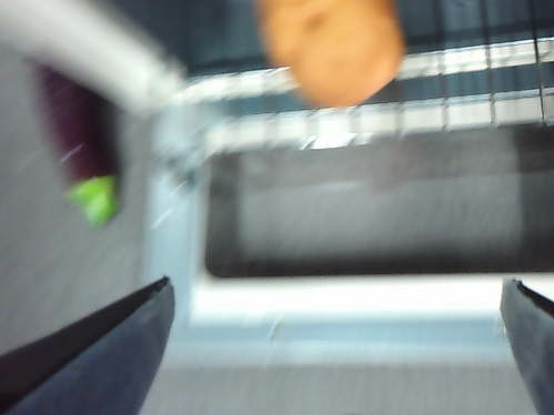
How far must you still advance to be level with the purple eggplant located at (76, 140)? 21.2 centimetres
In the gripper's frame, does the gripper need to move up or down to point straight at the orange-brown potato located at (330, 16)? up
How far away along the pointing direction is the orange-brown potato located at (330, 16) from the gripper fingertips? 10.6 centimetres
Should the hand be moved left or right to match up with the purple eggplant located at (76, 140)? left
